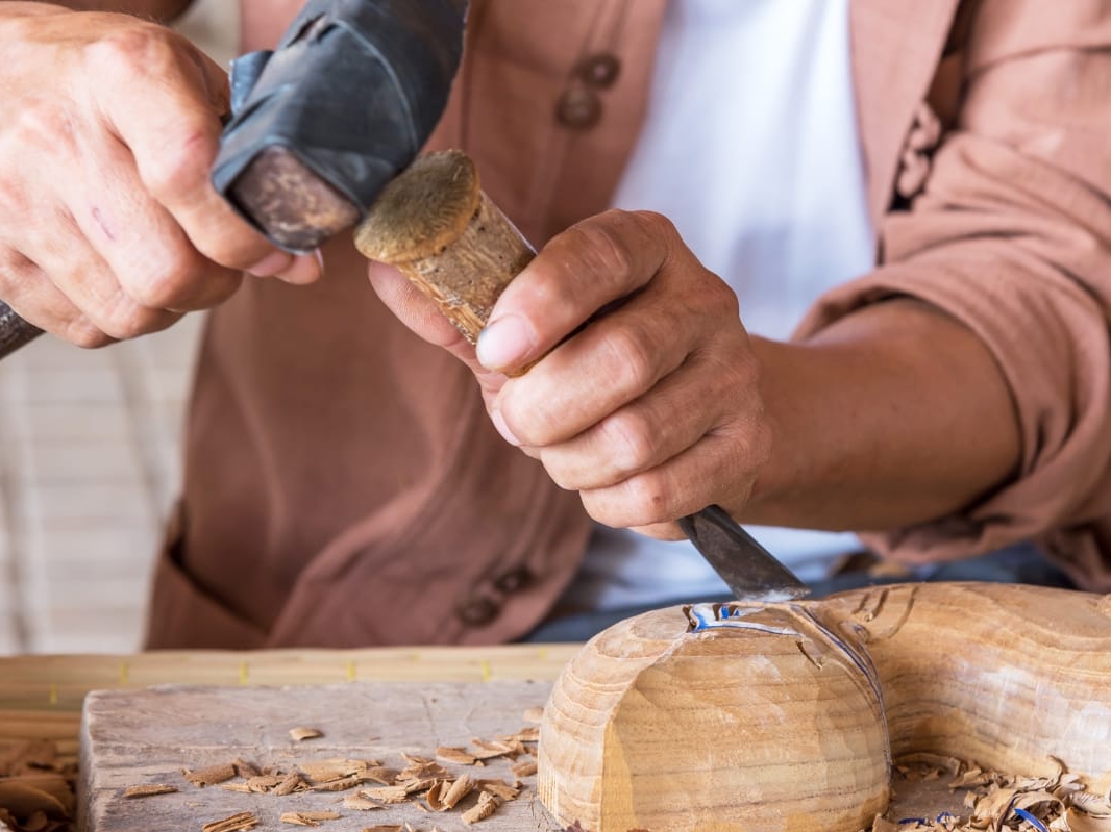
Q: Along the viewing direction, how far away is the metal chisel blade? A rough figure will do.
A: 549 mm
